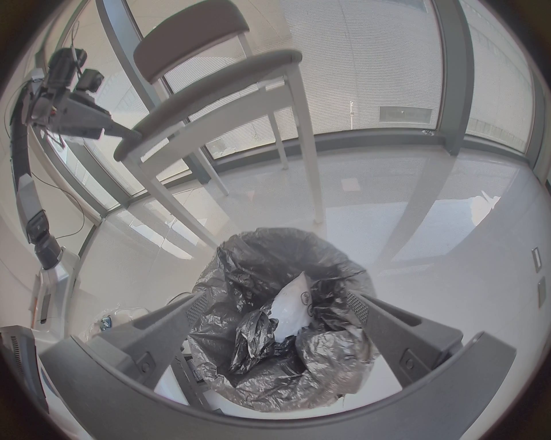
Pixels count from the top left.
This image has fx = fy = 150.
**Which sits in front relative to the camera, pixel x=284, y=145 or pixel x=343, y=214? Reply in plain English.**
Should be pixel x=343, y=214.

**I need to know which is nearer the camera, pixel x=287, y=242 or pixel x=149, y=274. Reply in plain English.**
Going with pixel x=287, y=242.

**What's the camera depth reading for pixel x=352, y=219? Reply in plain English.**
Its depth is about 448 millimetres.

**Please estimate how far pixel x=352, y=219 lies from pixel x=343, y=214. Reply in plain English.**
Roughly 36 millimetres.

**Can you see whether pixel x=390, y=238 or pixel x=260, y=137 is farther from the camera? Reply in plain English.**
Farther: pixel x=260, y=137

